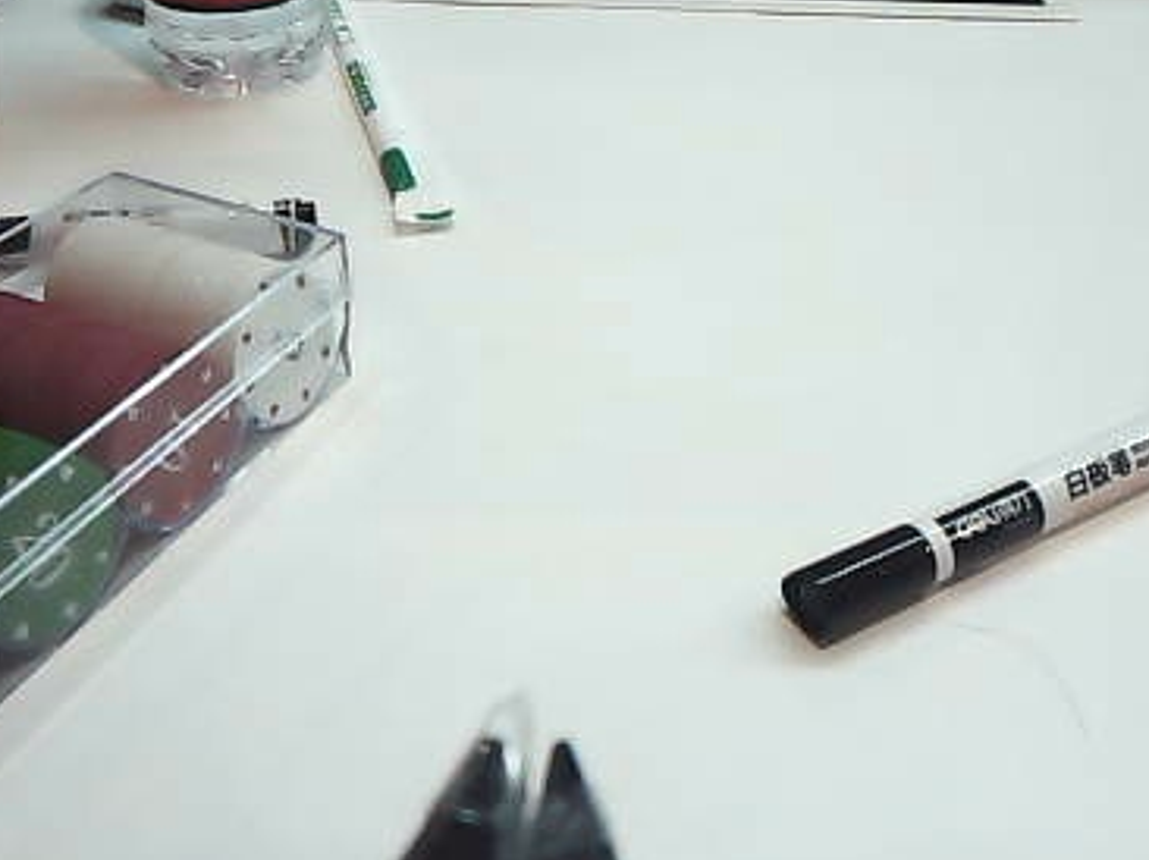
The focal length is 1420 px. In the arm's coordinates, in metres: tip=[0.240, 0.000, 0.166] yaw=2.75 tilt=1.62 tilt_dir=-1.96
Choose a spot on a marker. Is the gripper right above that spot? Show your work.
Marker: at (1024, 519)
Where the gripper would land: below the picture
Offset right in the picture ≈ 0.091 m
Offset up in the picture ≈ 0.193 m
Picture right, in the arm's axes = (cos(yaw), sin(yaw)) = (cos(2.75), sin(2.75)) = (-0.924, 0.382)
Picture up, in the arm's axes = (-sin(yaw), cos(yaw)) = (-0.382, -0.924)
Move = offset right × picture right + offset up × picture up = 0.091 × (-0.924, 0.382) + 0.193 × (-0.382, -0.924) = (-0.158, -0.144) m
Target = tip + move = (0.240, 0.000) + (-0.158, -0.144) = (0.082, -0.144) m
Length of the move = √((-0.158)² + (-0.144)²) = 0.214 m
Lined up (within 0.02 m)? 0.214 ≥ 0.02, so no
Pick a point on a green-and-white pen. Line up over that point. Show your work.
Green-and-white pen: at (384, 117)
Where the gripper would land: below the picture
Offset right in the picture ≈ -0.090 m
Offset up in the picture ≈ 0.396 m
Picture right, in the arm's axes = (cos(yaw), sin(yaw)) = (cos(2.75), sin(2.75)) = (-0.924, 0.382)
Picture up, in the arm's axes = (-sin(yaw), cos(yaw)) = (-0.382, -0.924)
Move = offset right × picture right + offset up × picture up = -0.090 × (-0.924, 0.382) + 0.396 × (-0.382, -0.924) = (-0.068, -0.400) m
Target = tip + move = (0.240, 0.000) + (-0.068, -0.400) = (0.172, -0.400) m
Length of the move = √((-0.068)² + (-0.400)²) = 0.406 m
Lined up before the move (within 0.02 m)? 0.406 ≥ 0.02, so no
